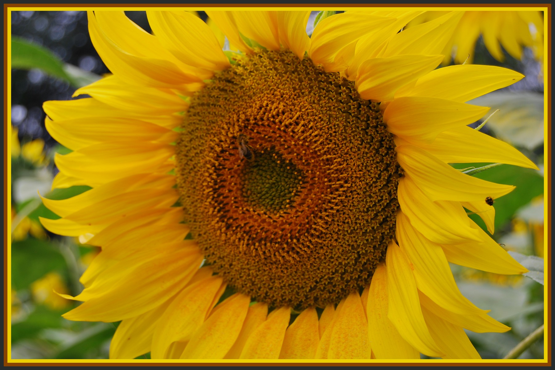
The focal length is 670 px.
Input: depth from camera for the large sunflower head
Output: 0.401 m.
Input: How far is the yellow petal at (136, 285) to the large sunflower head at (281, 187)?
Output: 0.113 m.
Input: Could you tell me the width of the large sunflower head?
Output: 0.264 m.
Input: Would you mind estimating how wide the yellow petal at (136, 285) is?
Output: 0.035 m.
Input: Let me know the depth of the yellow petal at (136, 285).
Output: 0.422 m.
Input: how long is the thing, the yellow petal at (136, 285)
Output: 0.094 m.
